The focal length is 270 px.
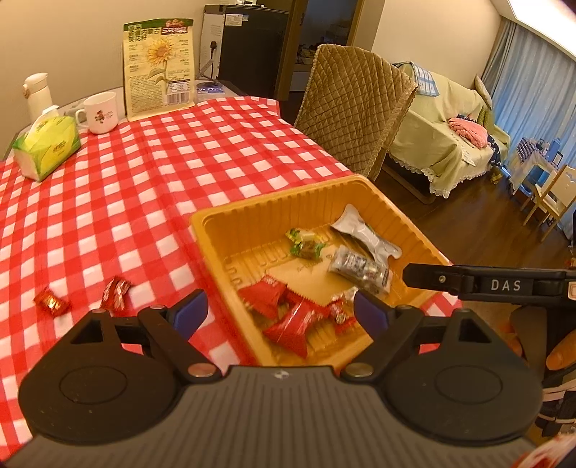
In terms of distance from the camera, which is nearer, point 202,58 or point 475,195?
point 202,58

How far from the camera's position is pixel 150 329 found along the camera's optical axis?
77 mm

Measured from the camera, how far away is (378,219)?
1.272 feet

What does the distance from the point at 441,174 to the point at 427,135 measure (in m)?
0.301

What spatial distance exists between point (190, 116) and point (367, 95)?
0.614 m

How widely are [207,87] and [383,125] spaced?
0.588m

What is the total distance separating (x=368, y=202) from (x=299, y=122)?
0.809 meters

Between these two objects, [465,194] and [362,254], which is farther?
[465,194]

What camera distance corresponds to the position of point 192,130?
0.564 meters

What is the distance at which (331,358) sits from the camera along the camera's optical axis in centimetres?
20.9

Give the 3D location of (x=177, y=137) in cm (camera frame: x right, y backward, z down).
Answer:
(-22.4, -52.9, -19.5)

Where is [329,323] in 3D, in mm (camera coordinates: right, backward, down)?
(57, -298, 113)

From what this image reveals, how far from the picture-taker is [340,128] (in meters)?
0.979

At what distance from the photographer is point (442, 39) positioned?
186.6 cm

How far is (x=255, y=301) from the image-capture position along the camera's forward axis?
27.2 cm

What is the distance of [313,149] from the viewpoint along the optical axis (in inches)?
23.05

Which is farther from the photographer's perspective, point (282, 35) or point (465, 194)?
point (465, 194)
